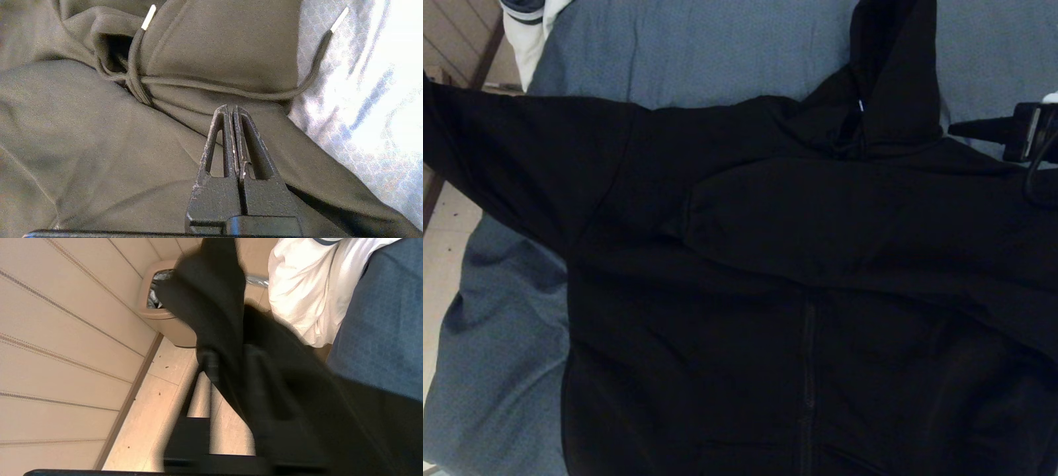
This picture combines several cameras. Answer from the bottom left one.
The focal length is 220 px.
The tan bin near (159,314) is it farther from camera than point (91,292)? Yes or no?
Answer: Yes
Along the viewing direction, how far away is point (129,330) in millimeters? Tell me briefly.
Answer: 828 millimetres, roughly.
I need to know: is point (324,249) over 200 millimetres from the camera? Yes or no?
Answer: Yes
